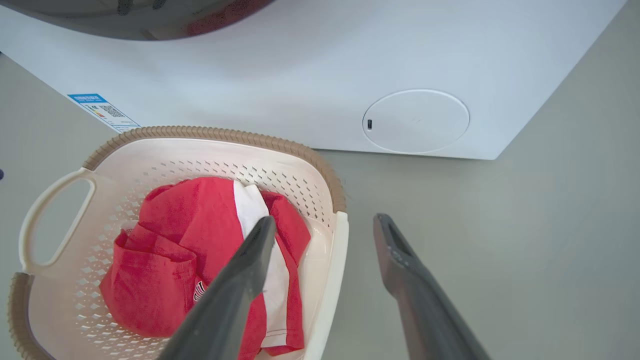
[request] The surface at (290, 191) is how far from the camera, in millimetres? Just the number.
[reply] 264
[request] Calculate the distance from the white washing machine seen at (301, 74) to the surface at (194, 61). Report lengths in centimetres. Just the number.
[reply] 10.2
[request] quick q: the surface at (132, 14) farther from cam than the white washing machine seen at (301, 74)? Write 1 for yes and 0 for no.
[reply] 0
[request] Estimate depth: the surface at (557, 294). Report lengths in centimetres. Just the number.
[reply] 23.0
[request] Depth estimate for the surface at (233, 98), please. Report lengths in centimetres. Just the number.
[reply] 26.2
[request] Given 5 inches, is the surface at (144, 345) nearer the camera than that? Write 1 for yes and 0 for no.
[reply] 0
